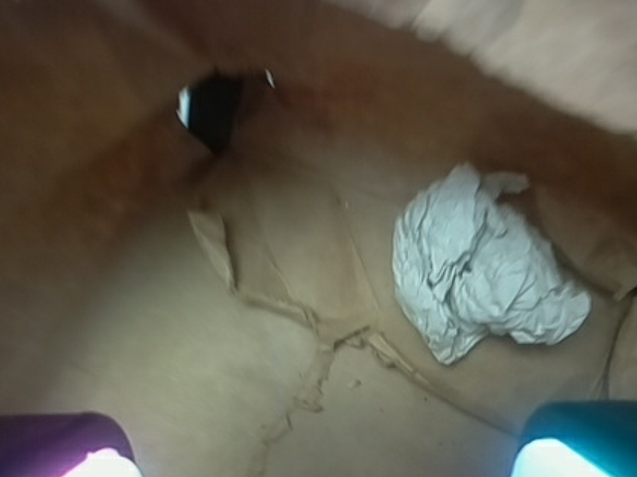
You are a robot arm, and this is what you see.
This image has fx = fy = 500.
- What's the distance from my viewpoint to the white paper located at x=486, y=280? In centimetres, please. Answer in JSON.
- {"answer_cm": 14.5}
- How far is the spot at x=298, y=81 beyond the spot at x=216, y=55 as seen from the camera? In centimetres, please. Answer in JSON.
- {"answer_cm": 3.6}
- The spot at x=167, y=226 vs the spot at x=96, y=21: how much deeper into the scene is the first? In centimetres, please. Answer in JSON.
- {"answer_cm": 10.0}
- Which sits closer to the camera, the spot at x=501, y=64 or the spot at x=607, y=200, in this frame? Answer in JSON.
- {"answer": "spot at x=501, y=64"}
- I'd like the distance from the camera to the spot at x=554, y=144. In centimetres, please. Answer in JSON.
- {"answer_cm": 15.0}
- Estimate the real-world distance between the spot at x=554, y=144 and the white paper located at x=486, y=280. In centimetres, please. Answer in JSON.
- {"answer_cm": 4.6}
